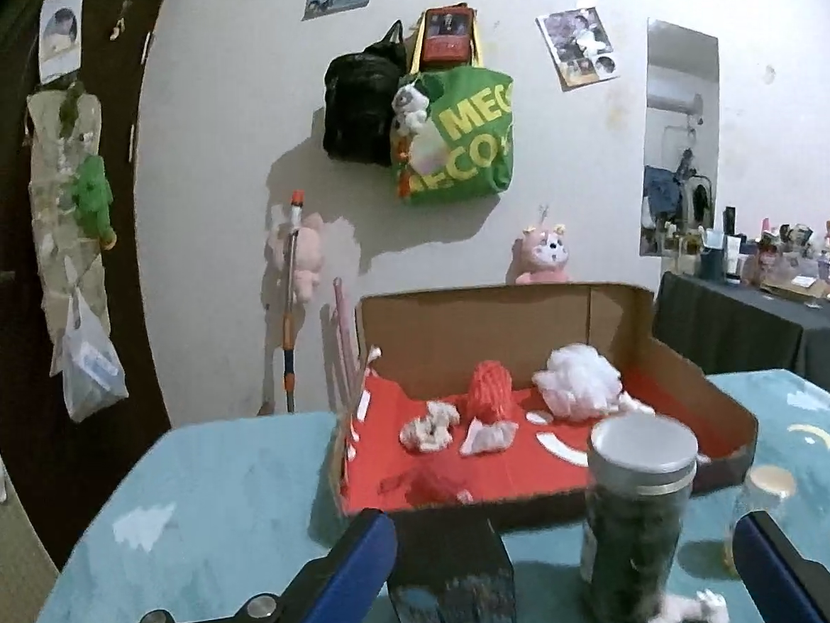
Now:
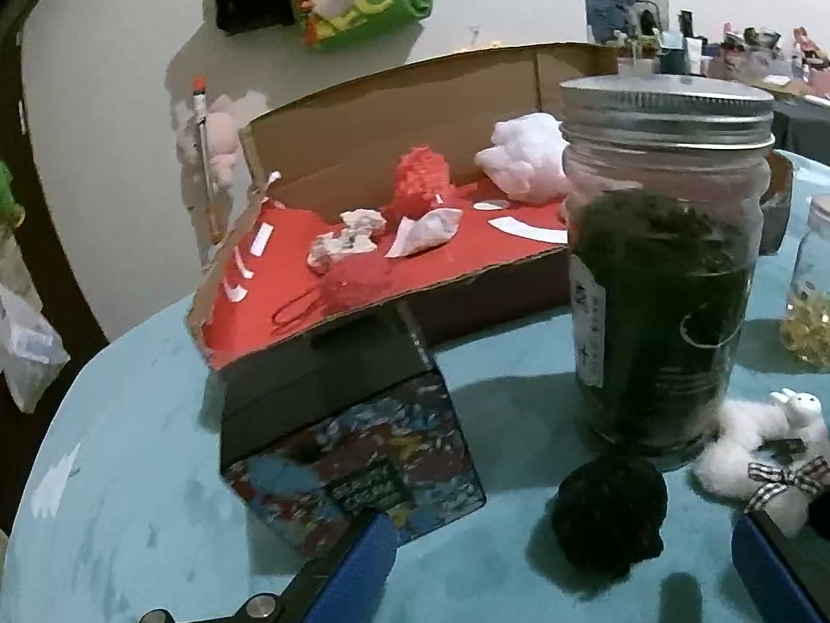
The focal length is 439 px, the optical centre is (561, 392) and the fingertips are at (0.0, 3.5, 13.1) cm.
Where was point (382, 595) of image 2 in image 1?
out of view
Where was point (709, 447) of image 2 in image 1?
[649, 619]
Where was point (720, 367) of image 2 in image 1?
[656, 580]
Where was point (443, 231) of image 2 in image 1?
[503, 441]
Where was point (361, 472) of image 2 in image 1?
[459, 605]
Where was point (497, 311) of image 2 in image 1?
[538, 516]
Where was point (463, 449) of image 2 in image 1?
[512, 602]
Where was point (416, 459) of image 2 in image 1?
[488, 603]
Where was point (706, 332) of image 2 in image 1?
[646, 564]
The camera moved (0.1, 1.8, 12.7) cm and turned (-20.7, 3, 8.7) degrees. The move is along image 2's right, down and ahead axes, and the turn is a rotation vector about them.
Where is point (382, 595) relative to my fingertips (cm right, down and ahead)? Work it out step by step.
Match in image 1: out of view, so can't triangulate
Depth ≈ 12.7 cm
Right of the camera ≈ -6.0 cm
Down from the camera ≈ 6.8 cm
Offset = (right, down, depth) − fingertips = (-6.0, 6.8, 12.7) − (0.0, 3.5, 13.1) = (-6.0, 3.3, -0.4) cm
If I closed now, would that point be between the fingertips? no
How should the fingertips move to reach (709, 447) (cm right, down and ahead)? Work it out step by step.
Match in image 1: (649, 619)
Lens distortion: too large to triangulate
Depth ≈ 15.6 cm
Right of the camera ≈ 5.5 cm
Down from the camera ≈ 2.0 cm
Offset = (right, down, depth) − fingertips = (5.5, 2.0, 15.6) − (0.0, 3.5, 13.1) = (5.5, -1.5, 2.5) cm
If I closed now, would that point be between the fingertips? no
